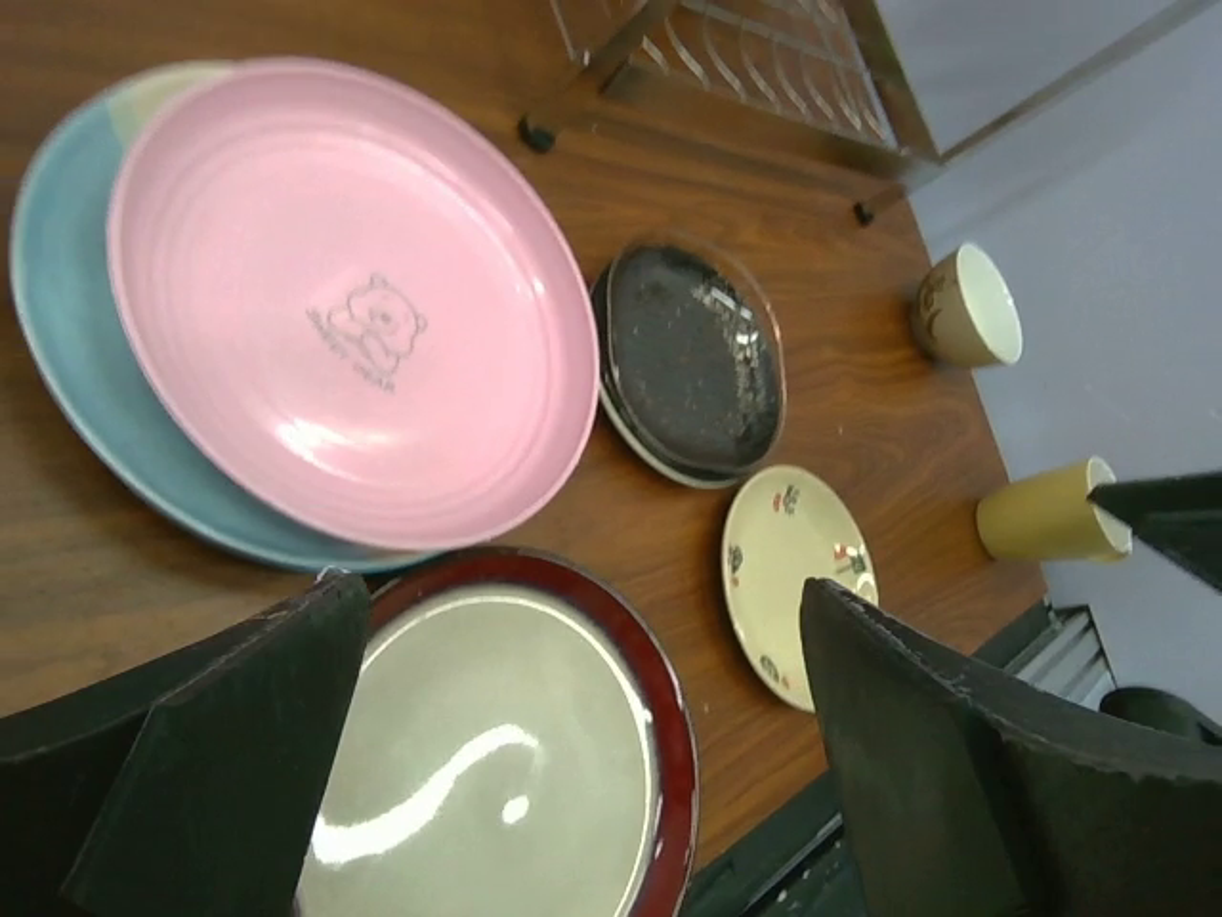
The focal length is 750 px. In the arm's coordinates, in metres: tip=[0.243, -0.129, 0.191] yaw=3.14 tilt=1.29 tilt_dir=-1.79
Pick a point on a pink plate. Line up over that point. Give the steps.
Pink plate: pixel (350, 295)
Going straight down, the gripper lands at: (304, 669)
Offset right in the picture ~ -0.014 m, after correcting for the viewing angle (in raw pixels, the point is right of the landing spot)
Offset up in the picture ~ 0.144 m
Picture right, in the arm's axes = (cos(yaw), sin(yaw)) = (cos(3.14), sin(3.14)) = (-1.000, 0.002)
Picture up, in the arm's axes = (-sin(yaw), cos(yaw)) = (-0.002, -1.000)
Move = offset right * picture right + offset up * picture up = -0.014 * (-1.000, 0.002) + 0.144 * (-0.002, -1.000) = (0.014, -0.144) m
New position = tip + move = (0.243, -0.129) + (0.014, -0.144) = (0.257, -0.273) m
Length of the move = sqrt(0.014**2 + (-0.144)**2) = 0.145 m
Already lined up (within 0.02 m)? 0.145 >= 0.02, so no
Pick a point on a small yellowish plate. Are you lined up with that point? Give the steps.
Small yellowish plate: pixel (791, 533)
Going straight down, the gripper lands at: (304, 669)
Offset right in the picture ~ 0.296 m
Offset up in the picture ~ 0.107 m
Picture right, in the arm's axes = (cos(yaw), sin(yaw)) = (cos(3.14), sin(3.14)) = (-1.000, 0.002)
Picture up, in the arm's axes = (-sin(yaw), cos(yaw)) = (-0.002, -1.000)
Move = offset right * picture right + offset up * picture up = 0.296 * (-1.000, 0.002) + 0.107 * (-0.002, -1.000) = (-0.296, -0.106) m
New position = tip + move = (0.243, -0.129) + (-0.296, -0.106) = (-0.053, -0.235) m
Length of the move = sqrt((-0.296)**2 + (-0.106)**2) = 0.314 m
Lined up (within 0.02 m)? 0.314 >= 0.02, so no
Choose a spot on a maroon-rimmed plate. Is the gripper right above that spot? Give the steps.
Maroon-rimmed plate: pixel (516, 768)
Going straight down, the gripper lands at: (304, 669)
Offset right in the picture ~ 0.096 m
Offset up in the picture ~ -0.035 m
Picture right, in the arm's axes = (cos(yaw), sin(yaw)) = (cos(3.14), sin(3.14)) = (-1.000, 0.002)
Picture up, in the arm's axes = (-sin(yaw), cos(yaw)) = (-0.002, -1.000)
Move = offset right * picture right + offset up * picture up = 0.096 * (-1.000, 0.002) + (-0.035) * (-0.002, -1.000) = (-0.096, 0.035) m
New position = tip + move = (0.243, -0.129) + (-0.096, 0.035) = (0.147, -0.094) m
Length of the move = sqrt((-0.096)**2 + 0.035**2) = 0.102 m
Lined up (within 0.02 m)? 0.102 >= 0.02, so no
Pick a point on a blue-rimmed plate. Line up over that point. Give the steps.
Blue-rimmed plate: pixel (58, 253)
Going straight down, the gripper lands at: (304, 669)
Offset right in the picture ~ -0.106 m
Offset up in the picture ~ 0.116 m
Picture right, in the arm's axes = (cos(yaw), sin(yaw)) = (cos(3.14), sin(3.14)) = (-1.000, 0.002)
Picture up, in the arm's axes = (-sin(yaw), cos(yaw)) = (-0.002, -1.000)
Move = offset right * picture right + offset up * picture up = -0.106 * (-1.000, 0.002) + 0.116 * (-0.002, -1.000) = (0.106, -0.116) m
New position = tip + move = (0.243, -0.129) + (0.106, -0.116) = (0.349, -0.245) m
Length of the move = sqrt(0.106**2 + (-0.116)**2) = 0.157 m
Already lined up (within 0.02 m)? 0.157 >= 0.02, so no
